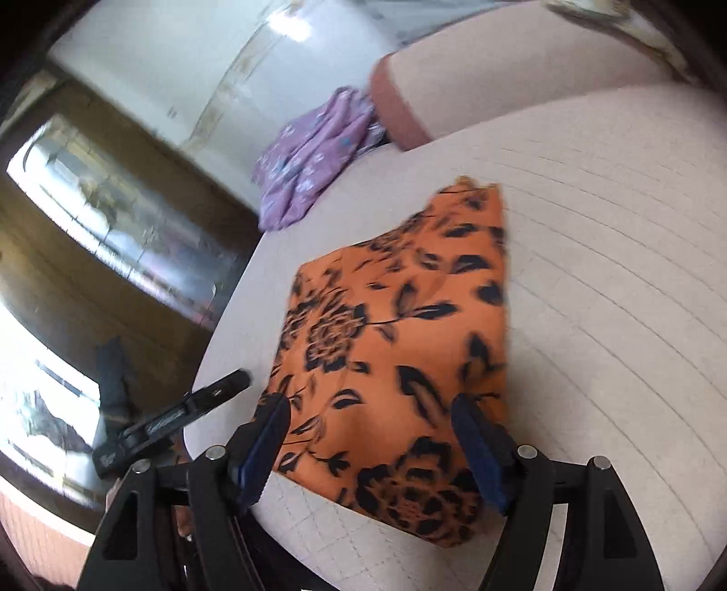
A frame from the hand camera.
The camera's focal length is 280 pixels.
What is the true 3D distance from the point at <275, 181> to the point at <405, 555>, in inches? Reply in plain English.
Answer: The point at <275, 181> and the point at <405, 555> sit about 32.3in from each other.
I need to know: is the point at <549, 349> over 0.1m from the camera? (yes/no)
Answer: yes
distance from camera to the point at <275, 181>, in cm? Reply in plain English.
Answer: The z-distance from the camera to the point at <275, 181> is 68.7cm.
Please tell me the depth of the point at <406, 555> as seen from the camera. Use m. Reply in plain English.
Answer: The point at <406, 555> lies at roughly 0.159m from the camera.
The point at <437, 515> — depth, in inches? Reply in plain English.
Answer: The point at <437, 515> has a depth from the camera of 5.3in.
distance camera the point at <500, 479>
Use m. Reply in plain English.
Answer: The camera sees the point at <500, 479> at a depth of 0.063m.
